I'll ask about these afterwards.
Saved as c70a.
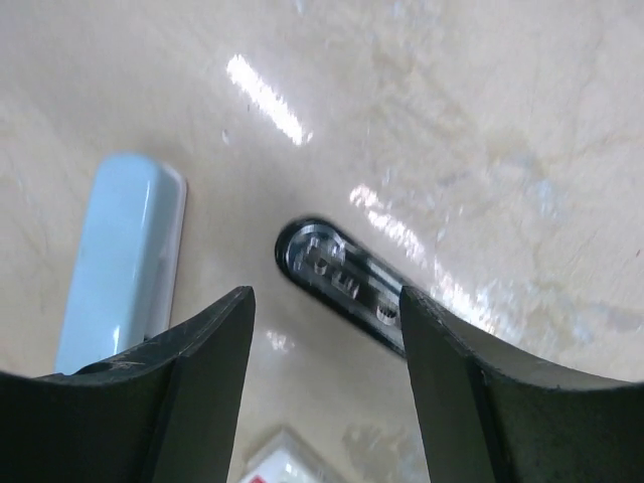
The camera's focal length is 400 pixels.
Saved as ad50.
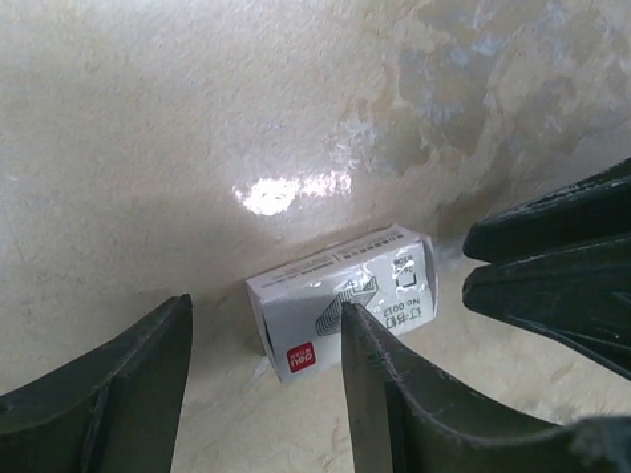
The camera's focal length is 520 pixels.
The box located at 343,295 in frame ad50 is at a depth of 155 mm.
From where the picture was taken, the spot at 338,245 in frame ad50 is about 165 mm away.
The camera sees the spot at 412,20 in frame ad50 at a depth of 157 mm.
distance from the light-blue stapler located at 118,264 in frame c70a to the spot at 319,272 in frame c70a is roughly 88 mm
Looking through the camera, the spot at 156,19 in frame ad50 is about 128 mm away.
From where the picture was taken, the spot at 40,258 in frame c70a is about 199 mm away.
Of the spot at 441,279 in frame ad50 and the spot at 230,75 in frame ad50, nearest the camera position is the spot at 230,75 in frame ad50.
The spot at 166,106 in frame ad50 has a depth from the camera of 136 mm.
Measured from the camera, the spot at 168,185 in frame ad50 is 142 mm away.
